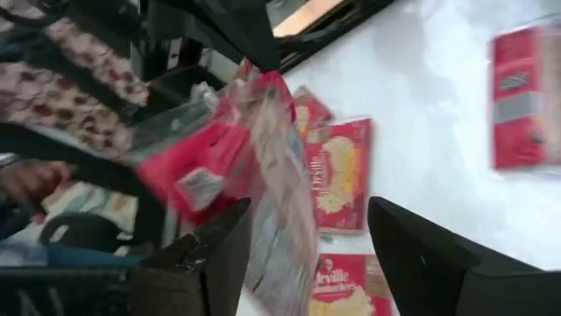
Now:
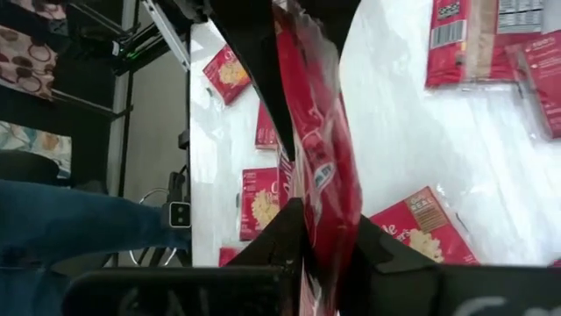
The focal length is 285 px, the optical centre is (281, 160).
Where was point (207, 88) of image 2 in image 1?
hidden
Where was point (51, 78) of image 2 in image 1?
[128, 147]
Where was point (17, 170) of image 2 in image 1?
[85, 232]
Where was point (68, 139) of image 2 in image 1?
[135, 200]
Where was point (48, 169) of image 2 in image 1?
[110, 231]
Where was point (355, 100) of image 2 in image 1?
[406, 181]
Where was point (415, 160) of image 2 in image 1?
hidden
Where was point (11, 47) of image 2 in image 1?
[104, 123]
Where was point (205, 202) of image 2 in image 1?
hidden
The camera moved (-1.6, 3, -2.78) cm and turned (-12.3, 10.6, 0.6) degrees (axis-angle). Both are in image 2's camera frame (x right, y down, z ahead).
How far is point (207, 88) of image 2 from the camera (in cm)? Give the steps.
In image 1: hidden, so can't triangulate
Estimated depth ≈ 54.7 cm
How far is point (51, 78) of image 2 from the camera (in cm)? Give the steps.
In image 1: (128, 147)
Lens distortion: small
With the camera's turn undone = (128, 147) rotated by (12.3, -10.6, -0.6) degrees = (43, 80)
Disparity in x = 43 - 51 = -8 px, too small to triangulate
Estimated depth ≈ 197.0 cm
